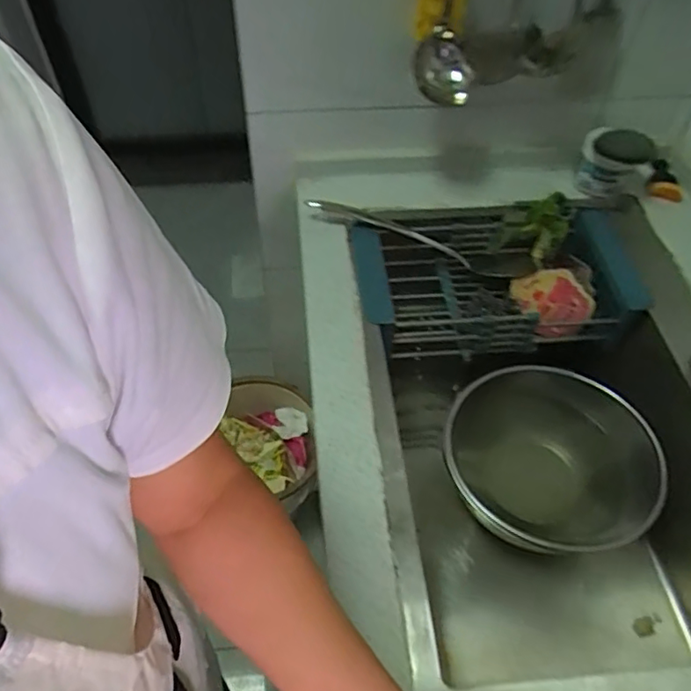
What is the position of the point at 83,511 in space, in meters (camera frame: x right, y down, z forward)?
(-0.105, 0.067, 0.221)

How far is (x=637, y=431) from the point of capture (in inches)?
27.83

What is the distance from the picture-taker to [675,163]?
927mm

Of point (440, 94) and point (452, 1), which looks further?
point (440, 94)

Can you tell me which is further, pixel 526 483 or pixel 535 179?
pixel 535 179

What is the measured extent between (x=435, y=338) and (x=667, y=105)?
49.4 centimetres

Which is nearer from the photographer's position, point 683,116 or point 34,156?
point 34,156

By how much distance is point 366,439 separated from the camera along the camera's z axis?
2.007 feet

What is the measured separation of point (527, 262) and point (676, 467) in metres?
0.36

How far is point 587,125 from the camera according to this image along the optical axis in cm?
89.1

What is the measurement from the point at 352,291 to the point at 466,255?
24.9cm

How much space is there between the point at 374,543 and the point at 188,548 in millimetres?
233

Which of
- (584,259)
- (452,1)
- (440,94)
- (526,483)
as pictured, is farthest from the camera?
(584,259)

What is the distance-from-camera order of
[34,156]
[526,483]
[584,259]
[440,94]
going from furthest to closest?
[584,259] → [526,483] → [440,94] → [34,156]

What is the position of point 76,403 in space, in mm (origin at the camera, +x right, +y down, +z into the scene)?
(-97, 21, 199)

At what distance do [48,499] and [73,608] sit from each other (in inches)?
1.92

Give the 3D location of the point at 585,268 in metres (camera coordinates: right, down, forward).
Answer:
(0.353, -0.112, 0.845)

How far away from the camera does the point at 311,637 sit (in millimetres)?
349

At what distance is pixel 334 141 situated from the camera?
2.870ft

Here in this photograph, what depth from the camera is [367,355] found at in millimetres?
695

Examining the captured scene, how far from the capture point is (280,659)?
0.35 meters

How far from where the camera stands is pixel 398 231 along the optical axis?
32.68 inches

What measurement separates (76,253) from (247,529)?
0.23 metres
